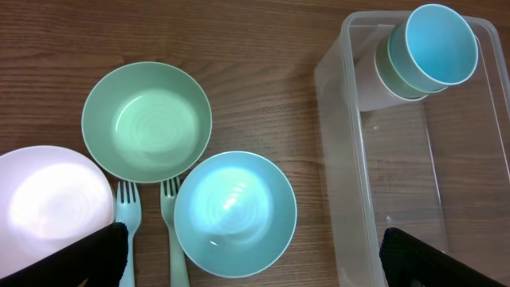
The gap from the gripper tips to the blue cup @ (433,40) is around 26.8 cm.
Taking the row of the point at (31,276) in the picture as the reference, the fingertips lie above it.
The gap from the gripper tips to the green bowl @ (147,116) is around 23.9 cm.
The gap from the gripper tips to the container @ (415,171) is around 33.3 cm.
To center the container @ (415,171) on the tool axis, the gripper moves 21.7 cm right and 11.4 cm down.
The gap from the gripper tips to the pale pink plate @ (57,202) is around 26.1 cm.
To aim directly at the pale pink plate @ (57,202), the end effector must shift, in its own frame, down.
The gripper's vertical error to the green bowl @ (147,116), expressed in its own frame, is 2.8 cm down.
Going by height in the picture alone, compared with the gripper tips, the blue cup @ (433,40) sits higher.
